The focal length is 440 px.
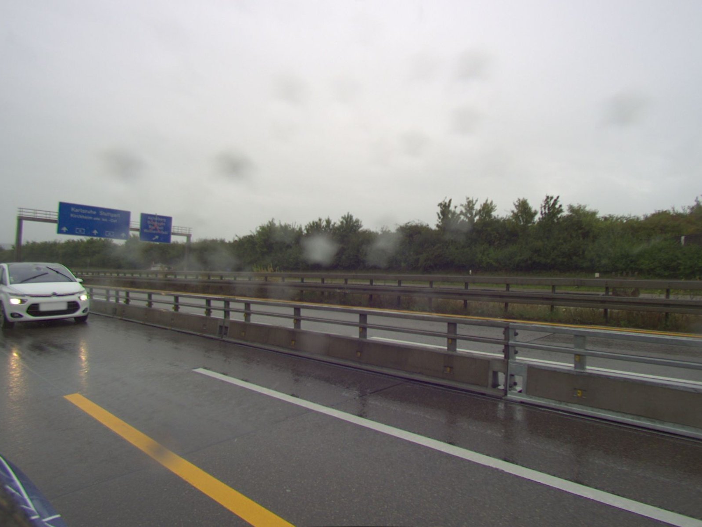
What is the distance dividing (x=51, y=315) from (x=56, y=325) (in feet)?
1.06

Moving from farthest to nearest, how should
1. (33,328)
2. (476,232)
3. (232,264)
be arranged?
(232,264) > (476,232) > (33,328)

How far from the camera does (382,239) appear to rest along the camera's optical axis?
164ft

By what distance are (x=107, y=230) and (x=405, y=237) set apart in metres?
44.5

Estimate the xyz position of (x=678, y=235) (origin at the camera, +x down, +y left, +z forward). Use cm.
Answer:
(-203, -2425, 3178)

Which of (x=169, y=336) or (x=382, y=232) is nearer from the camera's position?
(x=169, y=336)

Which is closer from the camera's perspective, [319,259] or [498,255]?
[498,255]

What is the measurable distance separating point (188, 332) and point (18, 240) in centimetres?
6095

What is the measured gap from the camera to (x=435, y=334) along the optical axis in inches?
379

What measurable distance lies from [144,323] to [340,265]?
40.4 metres

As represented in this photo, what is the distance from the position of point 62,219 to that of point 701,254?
70.0 m

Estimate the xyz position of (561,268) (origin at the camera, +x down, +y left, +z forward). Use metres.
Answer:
(0.40, -17.29, 35.39)

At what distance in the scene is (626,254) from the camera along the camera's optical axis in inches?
1259

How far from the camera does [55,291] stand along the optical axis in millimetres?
12055

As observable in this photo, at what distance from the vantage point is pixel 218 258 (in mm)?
69305

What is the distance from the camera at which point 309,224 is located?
5979 cm

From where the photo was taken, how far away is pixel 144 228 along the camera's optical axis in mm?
68477

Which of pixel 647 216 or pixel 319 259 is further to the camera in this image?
pixel 319 259

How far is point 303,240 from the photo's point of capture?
59574mm

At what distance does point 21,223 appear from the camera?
57166mm

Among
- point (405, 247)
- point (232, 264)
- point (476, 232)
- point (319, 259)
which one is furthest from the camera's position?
point (232, 264)

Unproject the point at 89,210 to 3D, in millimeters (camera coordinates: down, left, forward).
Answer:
(-7212, 36752, 62535)

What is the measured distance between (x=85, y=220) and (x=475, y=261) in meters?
53.6
